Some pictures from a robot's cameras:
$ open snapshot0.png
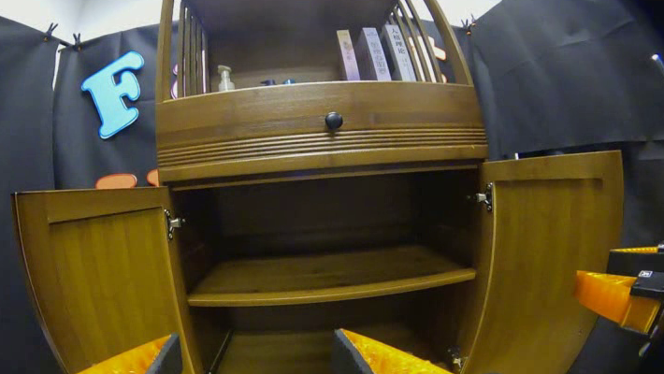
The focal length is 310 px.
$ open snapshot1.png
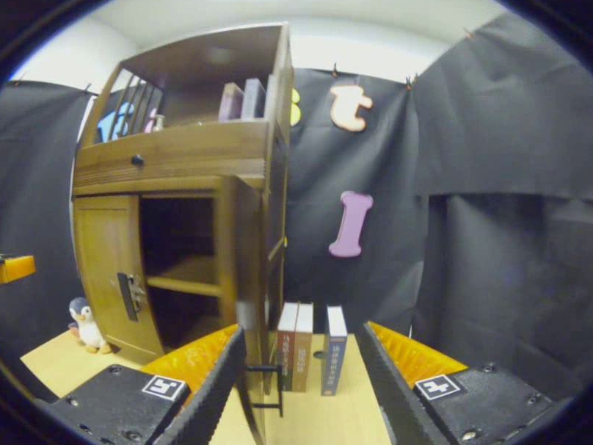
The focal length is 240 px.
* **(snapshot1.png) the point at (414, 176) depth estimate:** 42.4 inches
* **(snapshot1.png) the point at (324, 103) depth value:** 41.7 inches
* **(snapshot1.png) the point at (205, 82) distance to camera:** 29.9 inches
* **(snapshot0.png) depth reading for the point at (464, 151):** 18.3 inches
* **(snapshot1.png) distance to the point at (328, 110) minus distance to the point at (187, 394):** 39.3 inches
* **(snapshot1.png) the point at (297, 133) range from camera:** 41.9 inches
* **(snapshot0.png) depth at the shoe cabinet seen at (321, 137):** 17.1 inches
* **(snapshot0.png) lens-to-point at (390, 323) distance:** 30.6 inches
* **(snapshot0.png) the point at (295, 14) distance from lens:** 27.0 inches
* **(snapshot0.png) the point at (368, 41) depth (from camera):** 25.8 inches
